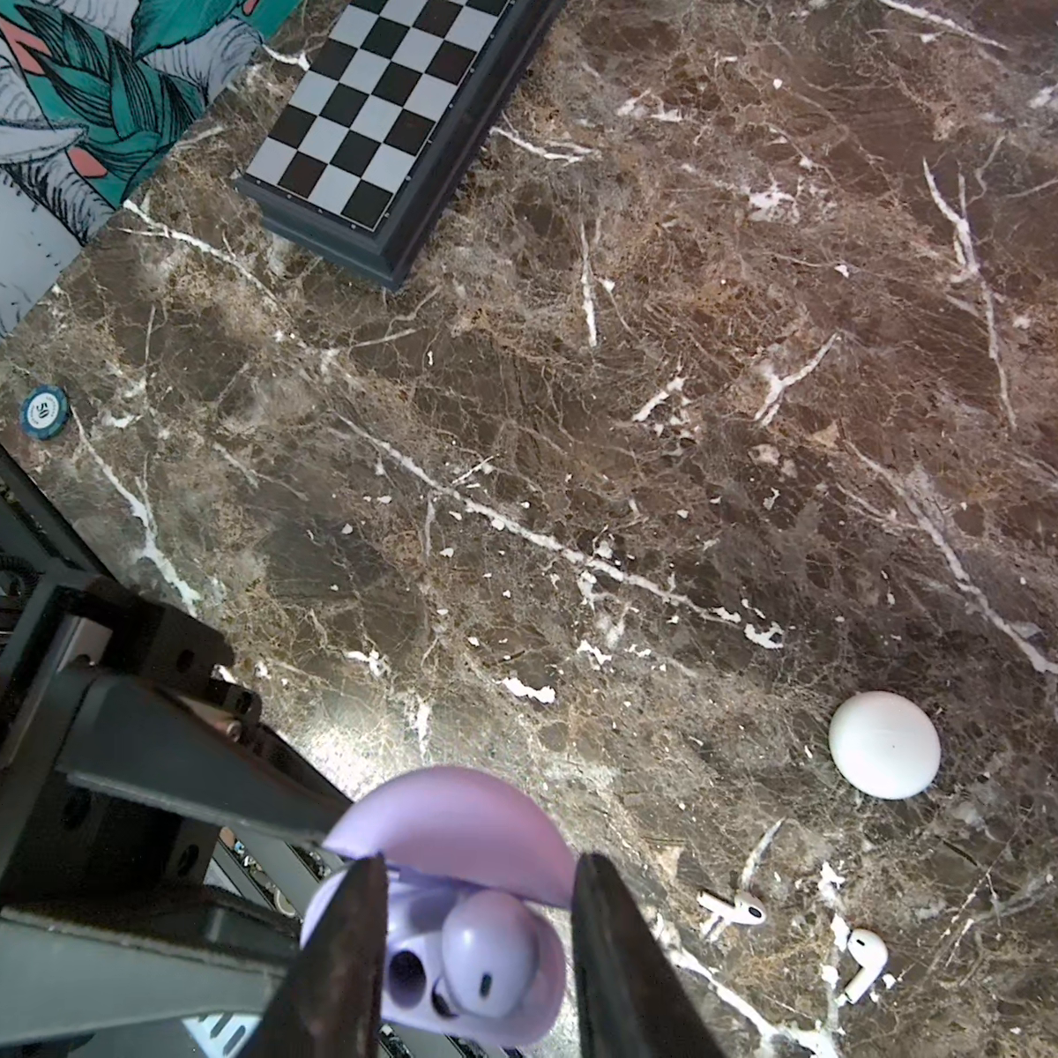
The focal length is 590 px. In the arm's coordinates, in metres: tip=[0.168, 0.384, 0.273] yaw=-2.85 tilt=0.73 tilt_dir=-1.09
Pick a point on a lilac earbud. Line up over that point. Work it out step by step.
Lilac earbud: pixel (489, 935)
Where the gripper would land: (479, 878)
Error right in the picture ≈ 0.002 m
Error up in the picture ≈ -0.007 m
Picture right, in the arm's axes = (cos(yaw), sin(yaw)) = (cos(-2.85), sin(-2.85)) = (-0.958, -0.287)
Picture up, in the arm's axes = (-sin(yaw), cos(yaw)) = (0.287, -0.958)
Move = error right * picture right + error up * picture up = 0.002 * (-0.958, -0.287) + (-0.007) * (0.287, -0.958) = (-0.004, 0.006) m
Goal = tip + move = (0.168, 0.384) + (-0.004, 0.006) = (0.164, 0.390) m
Distance to move = sqrt((-0.004)^2 + 0.006^2) = 0.007 m
Lined up to begin with (within 0.02 m)? 0.007 < 0.02, so yes
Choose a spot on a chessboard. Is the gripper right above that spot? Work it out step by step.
Chessboard: pixel (360, 163)
Where the gripper would land: (479, 878)
Error right in the picture ≈ -0.117 m
Error up in the picture ≈ 0.355 m
Picture right, in the arm's axes = (cos(yaw), sin(yaw)) = (cos(-2.85), sin(-2.85)) = (-0.958, -0.287)
Picture up, in the arm's axes = (-sin(yaw), cos(yaw)) = (0.287, -0.958)
Move = error right * picture right + error up * picture up = -0.117 * (-0.958, -0.287) + 0.355 * (0.287, -0.958) = (0.214, -0.307) m
Goal = tip + move = (0.168, 0.384) + (0.214, -0.307) = (0.382, 0.077) m
Distance to move = sqrt(0.214^2 + (-0.307)^2) = 0.374 m
Lined up (within 0.02 m)? 0.374 >= 0.02, so no
